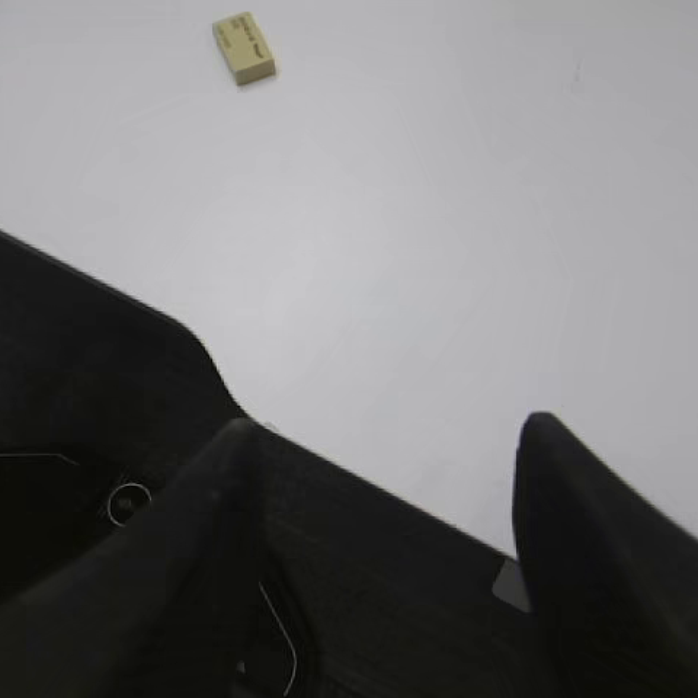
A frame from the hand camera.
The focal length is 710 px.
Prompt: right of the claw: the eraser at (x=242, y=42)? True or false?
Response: False

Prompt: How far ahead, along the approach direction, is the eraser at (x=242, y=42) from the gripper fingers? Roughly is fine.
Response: 28 cm forward.

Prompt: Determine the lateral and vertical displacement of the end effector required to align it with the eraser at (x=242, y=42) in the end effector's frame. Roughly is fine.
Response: 7 cm left and 5 cm up.

